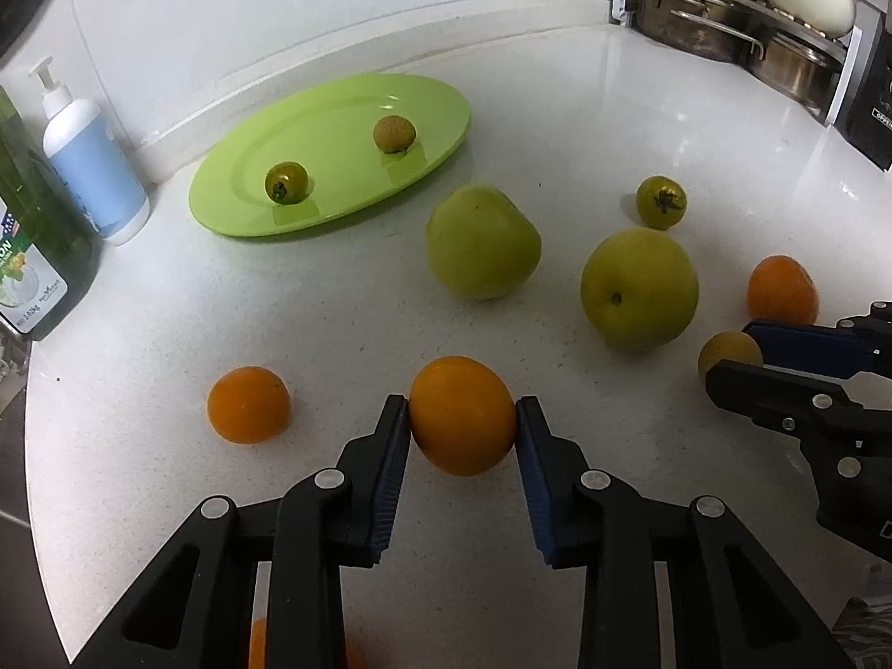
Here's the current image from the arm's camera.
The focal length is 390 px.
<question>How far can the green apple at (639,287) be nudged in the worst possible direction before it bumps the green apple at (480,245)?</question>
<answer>Approx. 2 cm</answer>
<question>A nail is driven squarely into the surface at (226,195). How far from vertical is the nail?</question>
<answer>Approx. 17 degrees</answer>
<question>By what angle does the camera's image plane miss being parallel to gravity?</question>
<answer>Approx. 58 degrees</answer>
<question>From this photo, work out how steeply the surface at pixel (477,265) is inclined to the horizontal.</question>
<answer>Approx. 63 degrees</answer>
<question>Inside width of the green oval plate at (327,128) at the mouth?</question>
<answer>Approx. 20 cm</answer>
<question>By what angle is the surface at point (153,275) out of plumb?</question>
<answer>Approx. 90 degrees</answer>
